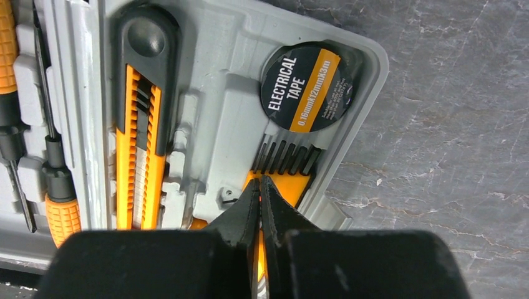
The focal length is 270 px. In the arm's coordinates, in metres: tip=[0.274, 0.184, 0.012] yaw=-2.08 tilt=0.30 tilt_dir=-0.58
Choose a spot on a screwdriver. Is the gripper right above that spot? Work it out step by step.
Screwdriver: pixel (14, 127)
Spot straight below the gripper: (260, 159)
Gap right in the image ≈ -0.125 m
Gap up in the image ≈ 0.032 m
Image right, in the arm's axes = (cos(yaw), sin(yaw)) = (cos(-2.08), sin(-2.08)) = (-0.487, -0.873)
Image up, in the arm's axes = (-sin(yaw), cos(yaw)) = (0.873, -0.487)
Move = gap right × image right + gap up × image up = -0.125 × (-0.487, -0.873) + 0.032 × (0.873, -0.487) = (0.089, 0.094) m
New position = tip + move = (0.274, 0.184) + (0.089, 0.094) = (0.363, 0.278) m
Distance to move = √(0.089² + 0.094²) = 0.129 m
Lined up (within 0.02 m)? 0.129 ≥ 0.02, so no
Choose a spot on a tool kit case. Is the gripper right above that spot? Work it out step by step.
Tool kit case: pixel (234, 54)
Spot straight below the gripper: (260, 159)
Gap right in the image ≈ -0.012 m
Gap up in the image ≈ 0.064 m
Image right, in the arm's axes = (cos(yaw), sin(yaw)) = (cos(-2.08), sin(-2.08)) = (-0.487, -0.873)
Image up, in the arm's axes = (-sin(yaw), cos(yaw)) = (0.873, -0.487)
Move = gap right × image right + gap up × image up = -0.012 × (-0.487, -0.873) + 0.064 × (0.873, -0.487) = (0.062, -0.021) m
New position = tip + move = (0.274, 0.184) + (0.062, -0.021) = (0.336, 0.163) m
Distance to move = √(0.062² + (-0.021)²) = 0.065 m
Lined up (within 0.02 m)? 0.065 ≥ 0.02, so no
